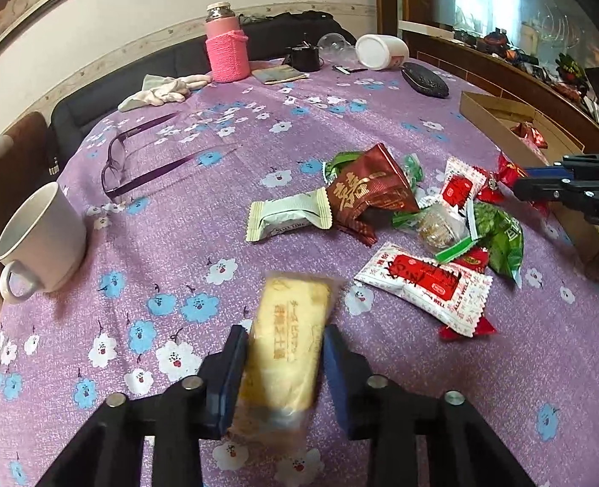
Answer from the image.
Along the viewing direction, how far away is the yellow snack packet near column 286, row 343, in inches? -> It's about 4.5 in away.
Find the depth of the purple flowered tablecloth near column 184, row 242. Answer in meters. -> Estimated at 0.174 m.
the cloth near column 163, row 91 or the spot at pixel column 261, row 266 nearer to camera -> The spot at pixel column 261, row 266, I think.
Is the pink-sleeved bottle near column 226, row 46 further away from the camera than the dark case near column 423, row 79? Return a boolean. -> True
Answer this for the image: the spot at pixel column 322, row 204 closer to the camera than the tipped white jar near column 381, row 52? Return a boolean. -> True
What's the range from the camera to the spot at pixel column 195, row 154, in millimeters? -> Roughly 253 mm.
